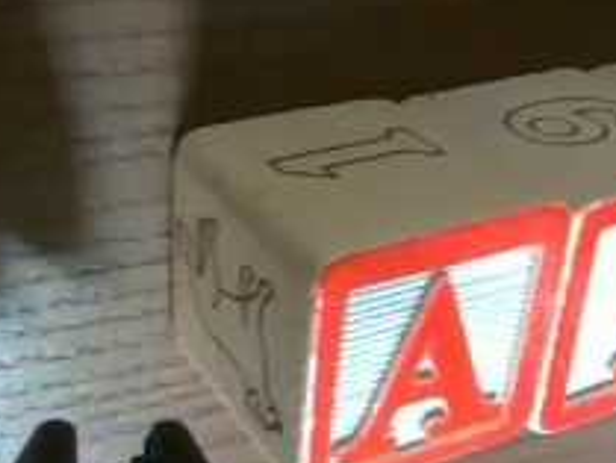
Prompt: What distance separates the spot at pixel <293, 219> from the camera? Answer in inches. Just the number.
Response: 3.6

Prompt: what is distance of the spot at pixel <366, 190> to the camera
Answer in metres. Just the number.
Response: 0.098

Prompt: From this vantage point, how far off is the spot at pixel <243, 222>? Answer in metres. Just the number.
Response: 0.096

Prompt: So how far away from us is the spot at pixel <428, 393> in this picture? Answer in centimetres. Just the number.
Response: 10.2

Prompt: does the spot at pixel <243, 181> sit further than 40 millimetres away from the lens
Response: yes

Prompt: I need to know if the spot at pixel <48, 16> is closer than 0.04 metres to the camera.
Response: no

